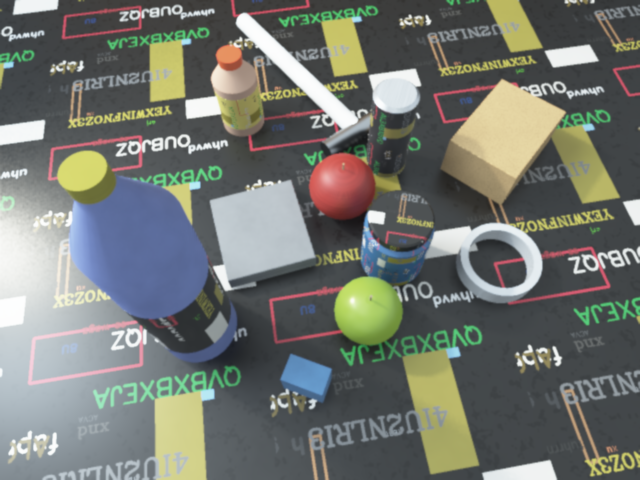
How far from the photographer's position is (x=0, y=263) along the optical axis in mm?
629

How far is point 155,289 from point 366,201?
0.977ft

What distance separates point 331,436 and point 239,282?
7.96 inches

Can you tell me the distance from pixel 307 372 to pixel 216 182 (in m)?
0.30

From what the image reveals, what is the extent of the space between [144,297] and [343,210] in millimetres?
279

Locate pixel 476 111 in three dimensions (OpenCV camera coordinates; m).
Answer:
(0.201, -0.165, 0.645)

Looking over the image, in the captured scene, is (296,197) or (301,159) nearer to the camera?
(296,197)

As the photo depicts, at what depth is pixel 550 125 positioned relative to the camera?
63.3 centimetres

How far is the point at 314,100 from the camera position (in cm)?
72.5

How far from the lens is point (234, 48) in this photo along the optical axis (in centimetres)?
62.2

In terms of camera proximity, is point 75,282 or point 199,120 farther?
point 199,120

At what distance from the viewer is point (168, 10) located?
836mm

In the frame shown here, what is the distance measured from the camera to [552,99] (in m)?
0.73

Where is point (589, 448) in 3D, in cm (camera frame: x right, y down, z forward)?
(27.8, 21.5, 51.9)

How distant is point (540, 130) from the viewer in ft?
2.06

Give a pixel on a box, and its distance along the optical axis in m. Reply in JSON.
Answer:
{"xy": [501, 140], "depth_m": 0.624}

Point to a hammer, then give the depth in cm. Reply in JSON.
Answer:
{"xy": [312, 89], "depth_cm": 72.0}

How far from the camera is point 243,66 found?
631 mm

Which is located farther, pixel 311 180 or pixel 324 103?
pixel 324 103
